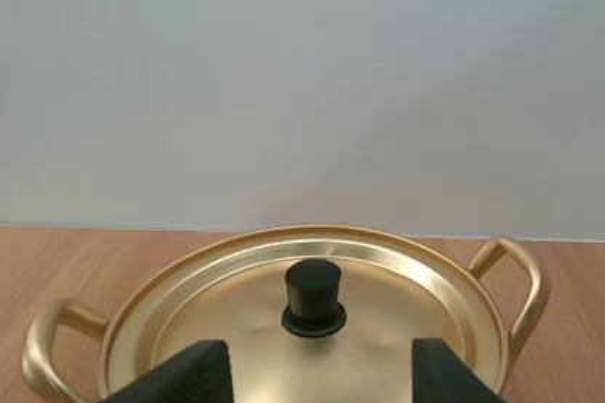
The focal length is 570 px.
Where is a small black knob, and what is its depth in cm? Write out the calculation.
Location: (313, 297)
Edges: (312, 336), (318, 259)
Size in pixels = sqrt((318 - 312)^2 + (336 - 259)^2) = 77 px
Actual size ≈ 3.2 cm
Distance = focal length * actual size / size in pixels = 570 * 3.2 / 77 = 23.7 cm
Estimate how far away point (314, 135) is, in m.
0.412
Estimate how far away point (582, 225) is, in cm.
45.0
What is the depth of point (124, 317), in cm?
24.5
